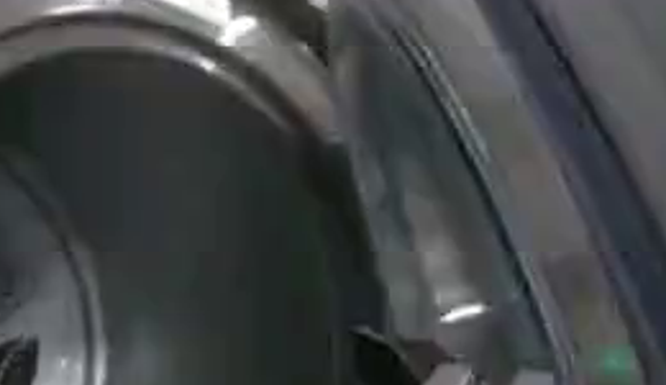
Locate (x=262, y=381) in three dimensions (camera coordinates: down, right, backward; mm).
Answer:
(128, -50, -586)

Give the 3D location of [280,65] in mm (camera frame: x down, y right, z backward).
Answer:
(-85, -36, -570)

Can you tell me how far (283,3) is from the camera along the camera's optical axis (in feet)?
1.904

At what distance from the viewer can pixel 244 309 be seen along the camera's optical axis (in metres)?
0.581

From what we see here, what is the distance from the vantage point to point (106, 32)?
492 millimetres

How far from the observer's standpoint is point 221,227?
567 mm

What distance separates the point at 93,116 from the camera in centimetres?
50.1

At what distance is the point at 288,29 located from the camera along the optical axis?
581 millimetres

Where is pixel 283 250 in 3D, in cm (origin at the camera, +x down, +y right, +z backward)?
(3.9, -3.6, -58.5)

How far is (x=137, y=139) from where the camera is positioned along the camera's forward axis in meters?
0.523

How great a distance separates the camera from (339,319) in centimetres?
59.6

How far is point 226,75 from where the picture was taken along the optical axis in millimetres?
540
